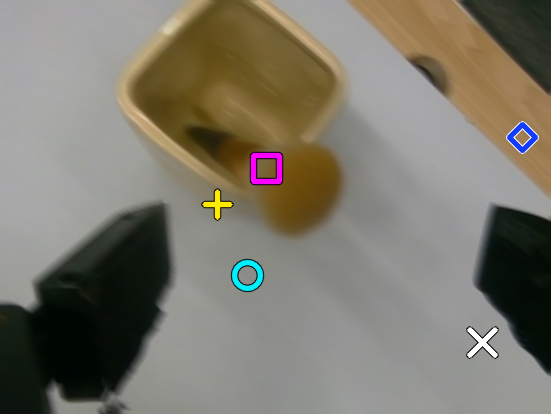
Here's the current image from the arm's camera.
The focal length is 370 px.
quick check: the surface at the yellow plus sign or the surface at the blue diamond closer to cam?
The surface at the yellow plus sign
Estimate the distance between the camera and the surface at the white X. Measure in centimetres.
28.9 cm
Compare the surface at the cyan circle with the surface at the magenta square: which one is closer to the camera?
The surface at the magenta square
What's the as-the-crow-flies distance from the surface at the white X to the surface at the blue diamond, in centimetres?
19.2 cm
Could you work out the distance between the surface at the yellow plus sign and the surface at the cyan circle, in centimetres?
5.4 cm
